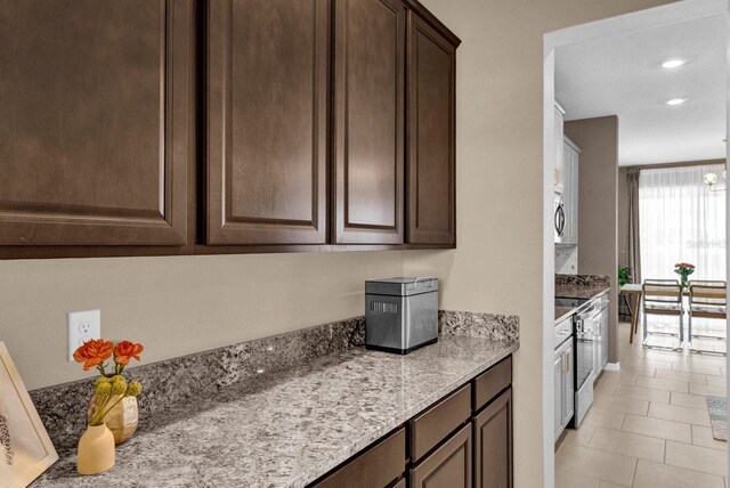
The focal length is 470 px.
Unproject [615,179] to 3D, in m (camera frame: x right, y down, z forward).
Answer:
(2.76, -0.71, 5.16)

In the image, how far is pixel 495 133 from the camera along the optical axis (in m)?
2.21

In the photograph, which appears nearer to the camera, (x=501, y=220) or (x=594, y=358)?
(x=501, y=220)

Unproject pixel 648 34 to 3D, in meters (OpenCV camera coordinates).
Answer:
(1.91, -1.41, 3.15)

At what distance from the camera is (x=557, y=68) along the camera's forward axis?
149 inches

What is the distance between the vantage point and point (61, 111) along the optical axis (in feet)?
2.81

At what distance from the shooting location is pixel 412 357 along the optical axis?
1.91 meters

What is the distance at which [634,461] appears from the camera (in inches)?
116

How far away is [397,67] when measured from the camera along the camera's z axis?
1885 mm

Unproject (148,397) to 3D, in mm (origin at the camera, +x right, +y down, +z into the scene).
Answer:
(-595, 423, 1290)

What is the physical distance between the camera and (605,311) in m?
4.70

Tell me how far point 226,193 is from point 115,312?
45 centimetres

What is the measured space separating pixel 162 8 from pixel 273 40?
34 centimetres

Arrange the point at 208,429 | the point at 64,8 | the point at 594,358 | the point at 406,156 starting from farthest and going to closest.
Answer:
the point at 594,358 → the point at 406,156 → the point at 208,429 → the point at 64,8

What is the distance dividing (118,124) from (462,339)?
1.77 meters

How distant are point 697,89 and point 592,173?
1245 millimetres

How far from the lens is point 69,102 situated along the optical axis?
2.85ft

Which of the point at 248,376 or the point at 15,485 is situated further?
the point at 248,376

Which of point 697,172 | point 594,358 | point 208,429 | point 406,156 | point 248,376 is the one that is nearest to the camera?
point 208,429

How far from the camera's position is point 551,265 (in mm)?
2203

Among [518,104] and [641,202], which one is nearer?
[518,104]

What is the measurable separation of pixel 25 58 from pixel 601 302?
4684mm

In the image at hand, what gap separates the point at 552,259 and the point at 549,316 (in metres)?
0.27
